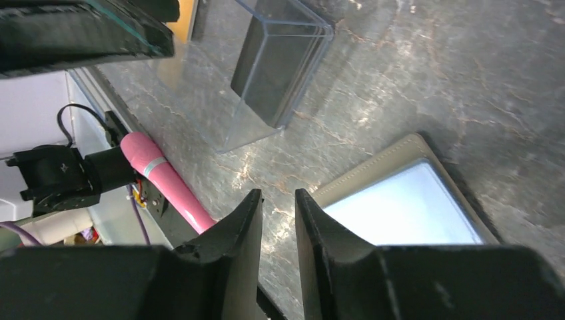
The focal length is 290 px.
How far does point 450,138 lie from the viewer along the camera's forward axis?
0.155 meters

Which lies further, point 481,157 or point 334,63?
point 334,63

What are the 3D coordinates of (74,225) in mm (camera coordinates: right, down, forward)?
(-616, 192, 848)

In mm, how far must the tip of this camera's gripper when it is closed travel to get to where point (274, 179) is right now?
113

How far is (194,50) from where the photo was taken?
0.284 metres

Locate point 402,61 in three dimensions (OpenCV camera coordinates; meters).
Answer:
(0.067, -0.056, 0.160)

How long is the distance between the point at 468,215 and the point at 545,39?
0.285 feet

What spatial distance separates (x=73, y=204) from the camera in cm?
38.5

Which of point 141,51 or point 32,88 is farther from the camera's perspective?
point 32,88

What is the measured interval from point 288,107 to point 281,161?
0.050 m

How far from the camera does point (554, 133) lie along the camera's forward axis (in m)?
0.127

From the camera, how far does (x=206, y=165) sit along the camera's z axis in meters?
0.336

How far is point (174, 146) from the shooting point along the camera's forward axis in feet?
1.233

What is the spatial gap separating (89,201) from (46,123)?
397 millimetres

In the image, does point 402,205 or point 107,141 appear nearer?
point 402,205

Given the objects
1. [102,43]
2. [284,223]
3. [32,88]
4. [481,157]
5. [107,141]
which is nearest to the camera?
[102,43]

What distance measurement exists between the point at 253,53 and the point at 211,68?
0.203 ft

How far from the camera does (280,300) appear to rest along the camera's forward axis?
0.315 metres

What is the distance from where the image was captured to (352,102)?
0.617ft

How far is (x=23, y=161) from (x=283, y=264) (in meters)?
0.344

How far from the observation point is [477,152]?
14.9 cm

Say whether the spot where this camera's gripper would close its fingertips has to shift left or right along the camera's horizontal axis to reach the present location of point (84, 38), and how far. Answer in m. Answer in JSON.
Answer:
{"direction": "left", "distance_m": 0.083}

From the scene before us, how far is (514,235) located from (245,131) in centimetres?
20.7

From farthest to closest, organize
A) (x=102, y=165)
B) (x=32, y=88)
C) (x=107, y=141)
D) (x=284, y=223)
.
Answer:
1. (x=32, y=88)
2. (x=107, y=141)
3. (x=102, y=165)
4. (x=284, y=223)

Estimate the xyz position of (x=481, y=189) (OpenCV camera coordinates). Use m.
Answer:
(0.107, 0.015, 0.152)

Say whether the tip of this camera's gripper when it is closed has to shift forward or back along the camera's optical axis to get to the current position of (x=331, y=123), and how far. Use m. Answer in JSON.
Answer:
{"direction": "forward", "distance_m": 0.054}

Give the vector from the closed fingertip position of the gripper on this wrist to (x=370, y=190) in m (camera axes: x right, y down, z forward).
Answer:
(0.059, 0.002, 0.037)
